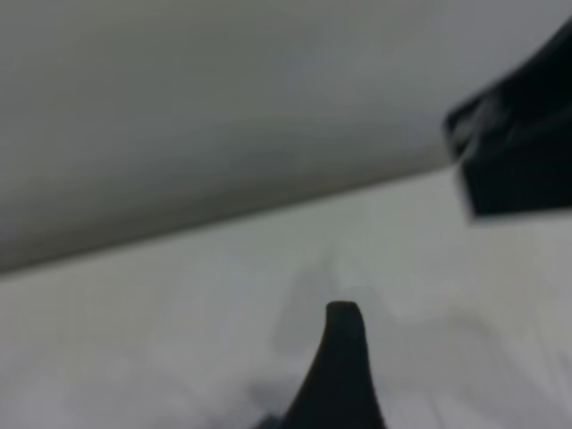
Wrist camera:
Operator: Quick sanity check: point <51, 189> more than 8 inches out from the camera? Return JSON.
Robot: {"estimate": true}
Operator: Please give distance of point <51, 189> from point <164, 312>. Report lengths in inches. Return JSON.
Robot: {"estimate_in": 5.2}
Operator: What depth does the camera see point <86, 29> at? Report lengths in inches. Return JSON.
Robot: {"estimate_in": 13.1}
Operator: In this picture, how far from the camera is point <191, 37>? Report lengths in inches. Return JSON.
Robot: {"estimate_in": 14.6}
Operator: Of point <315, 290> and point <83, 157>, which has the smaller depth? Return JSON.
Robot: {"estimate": "point <83, 157>"}
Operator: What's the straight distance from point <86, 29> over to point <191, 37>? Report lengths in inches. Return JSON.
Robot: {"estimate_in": 2.7}
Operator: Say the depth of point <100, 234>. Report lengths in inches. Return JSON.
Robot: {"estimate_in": 18.9}
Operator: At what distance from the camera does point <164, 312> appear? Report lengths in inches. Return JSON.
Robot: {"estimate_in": 16.8}
